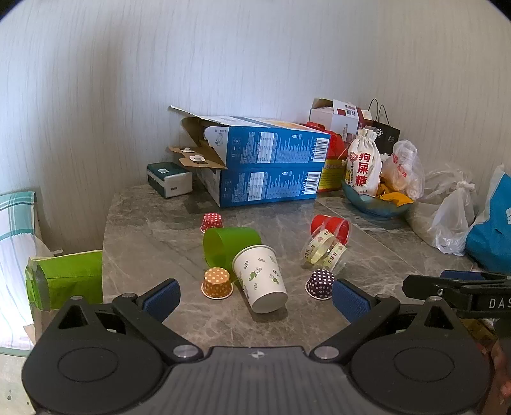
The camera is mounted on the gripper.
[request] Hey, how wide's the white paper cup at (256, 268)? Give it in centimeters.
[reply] 5.9cm.
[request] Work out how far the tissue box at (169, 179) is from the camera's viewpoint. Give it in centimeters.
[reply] 60.3cm.
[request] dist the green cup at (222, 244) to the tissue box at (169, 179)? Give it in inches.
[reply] 13.3in.
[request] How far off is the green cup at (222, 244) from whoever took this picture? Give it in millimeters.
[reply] 362mm.
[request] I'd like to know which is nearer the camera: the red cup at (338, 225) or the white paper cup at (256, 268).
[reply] The white paper cup.
